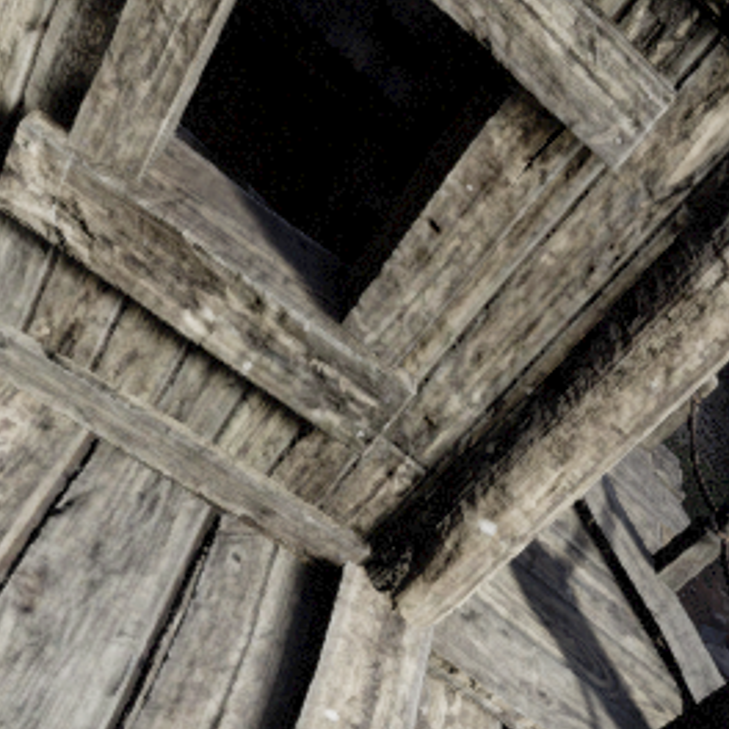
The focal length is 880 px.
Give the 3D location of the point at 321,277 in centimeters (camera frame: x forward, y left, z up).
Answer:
(313, 14, 26)

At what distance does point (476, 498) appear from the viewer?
3.16 metres

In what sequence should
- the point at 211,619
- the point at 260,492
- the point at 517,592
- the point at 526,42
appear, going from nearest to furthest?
the point at 526,42, the point at 211,619, the point at 260,492, the point at 517,592

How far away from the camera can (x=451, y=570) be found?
3.30m

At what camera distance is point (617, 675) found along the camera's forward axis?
465cm

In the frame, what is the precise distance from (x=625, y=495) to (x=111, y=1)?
4708 millimetres

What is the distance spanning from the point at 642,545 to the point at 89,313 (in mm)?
3997

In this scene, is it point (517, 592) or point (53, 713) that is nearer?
point (53, 713)

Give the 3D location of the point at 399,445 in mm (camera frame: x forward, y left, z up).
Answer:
(3230, -130, -315)

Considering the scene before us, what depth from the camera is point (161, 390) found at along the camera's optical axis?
326 centimetres

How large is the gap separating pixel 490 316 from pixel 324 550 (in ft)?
3.91

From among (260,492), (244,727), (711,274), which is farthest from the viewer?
(260,492)

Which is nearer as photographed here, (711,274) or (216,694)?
(711,274)

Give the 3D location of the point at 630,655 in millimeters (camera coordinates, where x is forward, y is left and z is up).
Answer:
(4881, -1568, -1706)

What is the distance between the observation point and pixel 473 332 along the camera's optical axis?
9.66 feet

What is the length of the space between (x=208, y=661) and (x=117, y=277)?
1.28 meters

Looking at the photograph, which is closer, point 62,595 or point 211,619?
point 62,595

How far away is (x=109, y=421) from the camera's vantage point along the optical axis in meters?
3.26

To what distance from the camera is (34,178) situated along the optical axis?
2.76m

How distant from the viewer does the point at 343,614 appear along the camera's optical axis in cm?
329

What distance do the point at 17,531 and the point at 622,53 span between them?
2.22 m

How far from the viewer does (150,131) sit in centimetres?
272

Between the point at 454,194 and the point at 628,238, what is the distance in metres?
0.53
